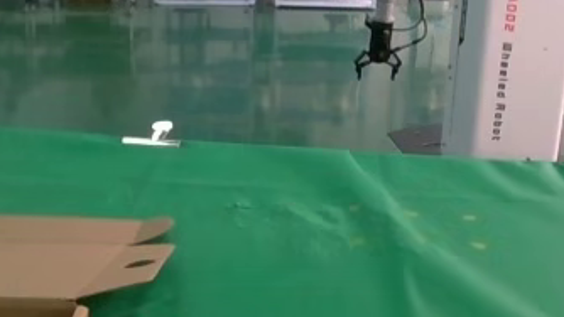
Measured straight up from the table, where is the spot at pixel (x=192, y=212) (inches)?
Roughly 0.0 inches.
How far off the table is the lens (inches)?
Roughly 11.8 inches.
